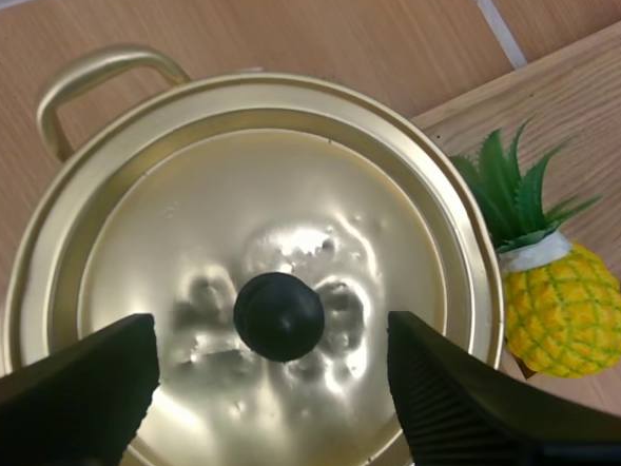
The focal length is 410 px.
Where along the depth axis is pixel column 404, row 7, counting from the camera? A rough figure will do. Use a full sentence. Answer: From the viewpoint of this photo, pixel column 404, row 7 is 26 cm away.
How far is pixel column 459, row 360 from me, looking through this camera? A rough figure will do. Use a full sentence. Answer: The z-distance from the camera to pixel column 459, row 360 is 8 cm.
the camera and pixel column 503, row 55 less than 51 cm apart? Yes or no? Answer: Yes.
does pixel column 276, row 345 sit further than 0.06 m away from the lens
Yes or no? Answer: Yes.
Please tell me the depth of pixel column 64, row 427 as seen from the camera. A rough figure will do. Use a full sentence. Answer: The depth of pixel column 64, row 427 is 8 cm.
